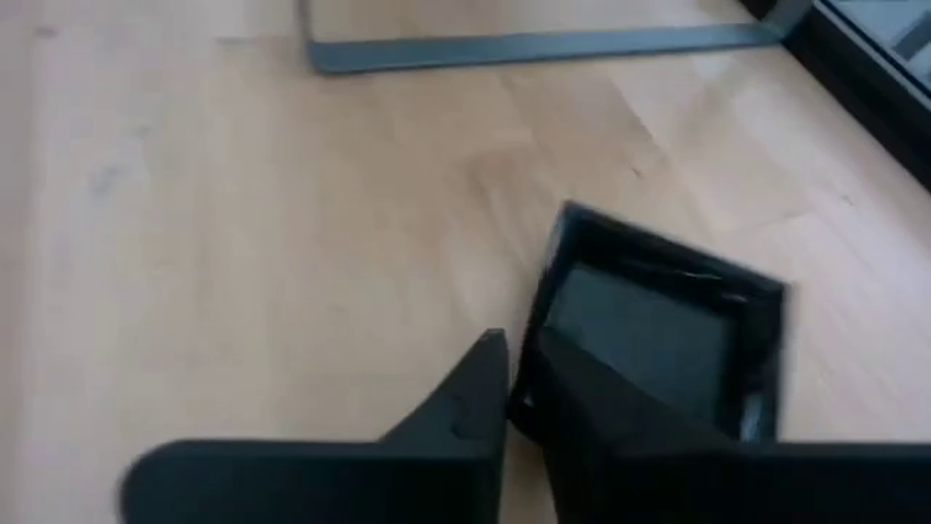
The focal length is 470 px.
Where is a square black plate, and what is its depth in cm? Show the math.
Position in the image: (674, 313)
Opposite edges: (532, 315), (779, 371)
Apparent span = sqrt((779 - 532)^2 + (371 - 315)^2) = 253 px
Physical span ≈ 6.3 cm
Distance from the camera = focal length * physical span / apparent span = 470 * 6.3 / 253 = 11.7 cm
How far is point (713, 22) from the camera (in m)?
0.22
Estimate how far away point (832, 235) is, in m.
0.17
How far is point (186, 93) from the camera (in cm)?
14.0
